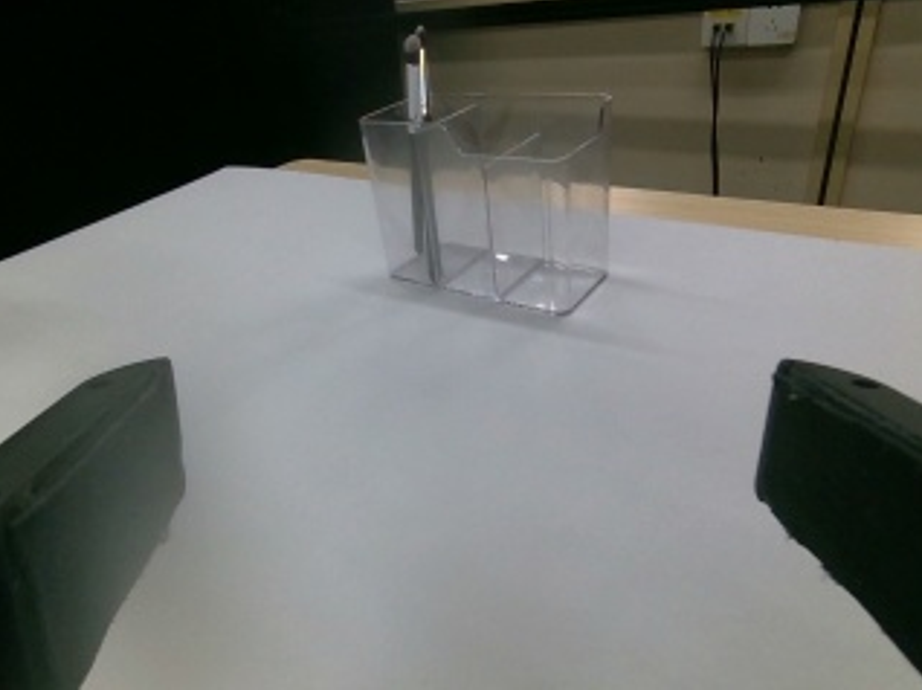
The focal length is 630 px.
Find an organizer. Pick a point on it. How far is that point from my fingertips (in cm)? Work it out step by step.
Where the fingertips would meet: at (463, 377), depth: about 11.2 cm
Organizer: at (488, 175), depth: about 31.6 cm
Ahead = object depth - fingertip depth = 31.6 - 11.2 = 20.4 cm
Right of the fingertips: about 2.9 cm
Down from the fingertips: about -8.9 cm
Straight-line distance = sqrt(ahead^2 + right^2 + down^2) = sqrt(20.4^2 + 2.9^2 + (-8.9)^2) = 22.4 cm
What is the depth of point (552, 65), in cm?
149.1
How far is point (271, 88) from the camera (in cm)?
114.2
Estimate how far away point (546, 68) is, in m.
1.505
